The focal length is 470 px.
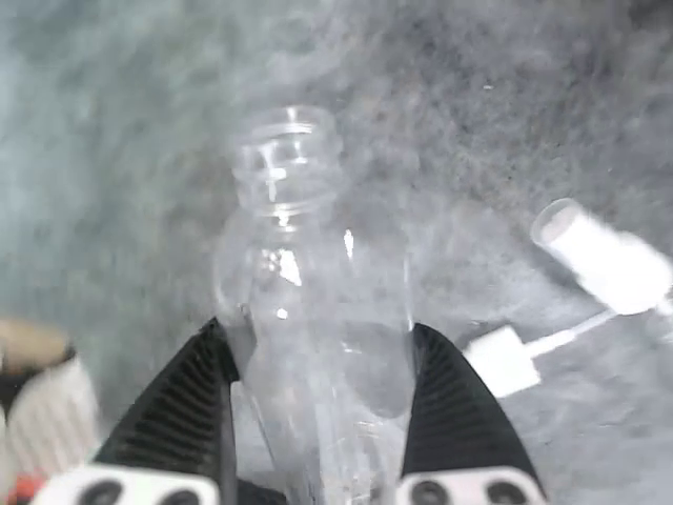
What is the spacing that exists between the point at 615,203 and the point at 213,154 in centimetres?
12.7

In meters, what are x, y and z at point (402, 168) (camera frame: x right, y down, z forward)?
(0.017, -0.026, 0.145)

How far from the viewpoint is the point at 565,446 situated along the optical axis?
0.21 metres

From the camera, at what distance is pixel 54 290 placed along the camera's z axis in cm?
16.3

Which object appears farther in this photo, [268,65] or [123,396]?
[123,396]

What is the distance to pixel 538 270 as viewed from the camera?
16.5 centimetres

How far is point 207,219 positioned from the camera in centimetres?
15.1

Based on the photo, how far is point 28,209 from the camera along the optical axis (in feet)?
0.49

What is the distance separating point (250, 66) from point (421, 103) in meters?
0.05

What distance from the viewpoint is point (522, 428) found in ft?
0.67

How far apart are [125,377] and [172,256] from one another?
2.38 inches

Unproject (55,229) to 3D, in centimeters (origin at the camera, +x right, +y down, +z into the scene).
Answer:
(-9.3, -0.8, 15.2)

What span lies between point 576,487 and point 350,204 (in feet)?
0.60

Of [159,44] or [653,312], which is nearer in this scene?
[159,44]

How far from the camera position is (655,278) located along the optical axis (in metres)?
0.15

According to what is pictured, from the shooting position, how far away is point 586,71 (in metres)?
0.13

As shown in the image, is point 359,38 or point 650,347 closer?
point 359,38
